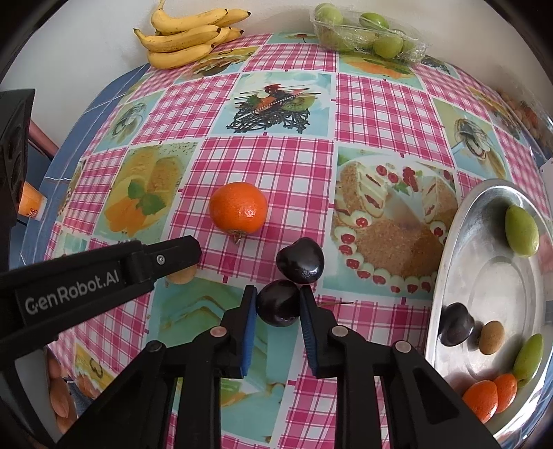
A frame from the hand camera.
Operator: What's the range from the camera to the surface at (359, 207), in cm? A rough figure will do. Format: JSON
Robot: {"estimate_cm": 14}
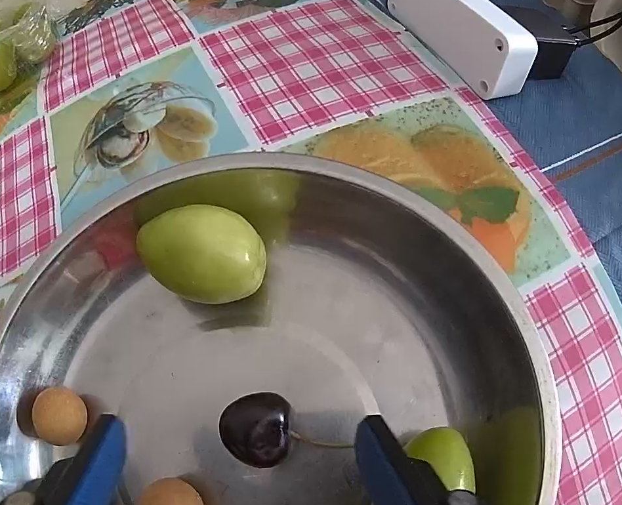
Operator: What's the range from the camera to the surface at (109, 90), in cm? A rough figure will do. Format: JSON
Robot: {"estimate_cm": 24}
